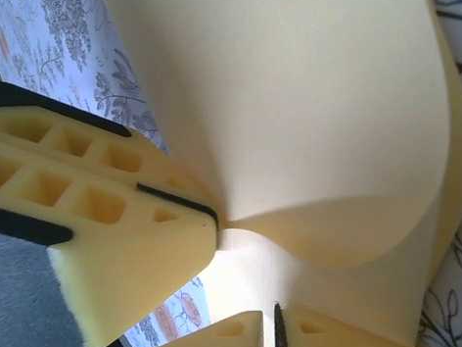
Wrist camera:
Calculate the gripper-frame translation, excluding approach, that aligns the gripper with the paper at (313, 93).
right: 0.7 cm and up: 5.7 cm
